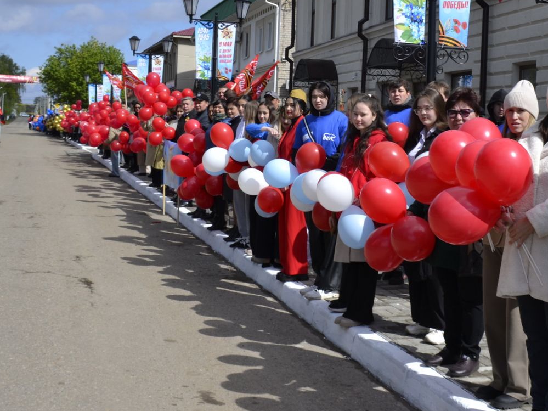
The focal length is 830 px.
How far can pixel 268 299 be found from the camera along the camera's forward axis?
26.8ft

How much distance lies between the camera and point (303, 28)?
32.5 m

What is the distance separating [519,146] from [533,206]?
35 cm

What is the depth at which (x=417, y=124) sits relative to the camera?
6.45m

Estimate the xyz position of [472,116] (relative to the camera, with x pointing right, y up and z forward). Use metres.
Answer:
(1.36, 0.61, 5.60)

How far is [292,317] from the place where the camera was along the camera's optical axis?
7.44 meters

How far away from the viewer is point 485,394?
4.74 metres

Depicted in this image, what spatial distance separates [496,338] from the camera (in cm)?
477

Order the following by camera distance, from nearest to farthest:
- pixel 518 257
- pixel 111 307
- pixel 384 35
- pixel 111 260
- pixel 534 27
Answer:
1. pixel 518 257
2. pixel 111 307
3. pixel 111 260
4. pixel 534 27
5. pixel 384 35

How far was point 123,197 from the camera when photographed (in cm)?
1774

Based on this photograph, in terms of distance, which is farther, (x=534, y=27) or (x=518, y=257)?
(x=534, y=27)

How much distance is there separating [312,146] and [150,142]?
8515 millimetres

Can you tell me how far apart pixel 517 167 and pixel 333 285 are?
3.74m

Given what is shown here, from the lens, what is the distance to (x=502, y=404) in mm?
4605

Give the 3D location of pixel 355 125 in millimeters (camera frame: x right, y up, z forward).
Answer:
(642, 629, 6538)

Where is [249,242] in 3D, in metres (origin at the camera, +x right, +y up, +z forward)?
(-0.28, -0.43, 9.96)

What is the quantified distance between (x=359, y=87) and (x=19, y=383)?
20957 mm

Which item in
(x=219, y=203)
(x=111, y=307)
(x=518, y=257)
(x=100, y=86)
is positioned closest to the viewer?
(x=518, y=257)

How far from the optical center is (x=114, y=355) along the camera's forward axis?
6016 mm

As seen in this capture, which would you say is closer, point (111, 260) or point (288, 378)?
point (288, 378)

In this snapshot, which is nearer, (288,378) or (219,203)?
(288,378)

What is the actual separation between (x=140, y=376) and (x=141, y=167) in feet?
56.6

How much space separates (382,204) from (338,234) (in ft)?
3.37
